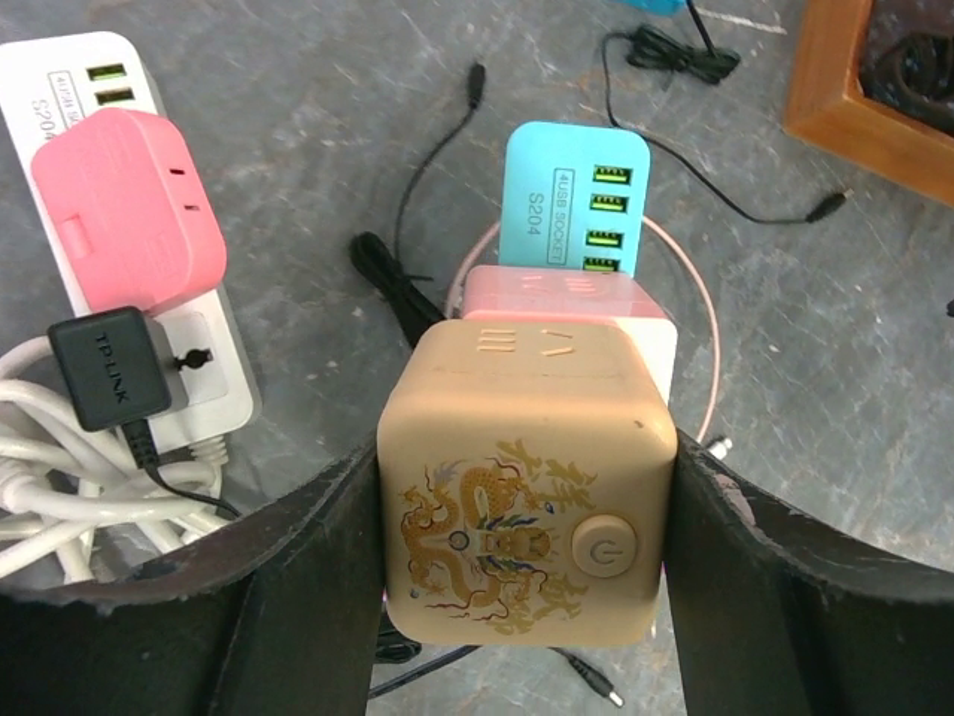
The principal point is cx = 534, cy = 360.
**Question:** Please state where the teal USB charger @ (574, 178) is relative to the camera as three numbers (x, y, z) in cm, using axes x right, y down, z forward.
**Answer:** 1.4, -6.3, 22.2

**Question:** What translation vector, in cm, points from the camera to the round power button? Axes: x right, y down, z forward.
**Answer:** 1.3, 3.5, 12.1

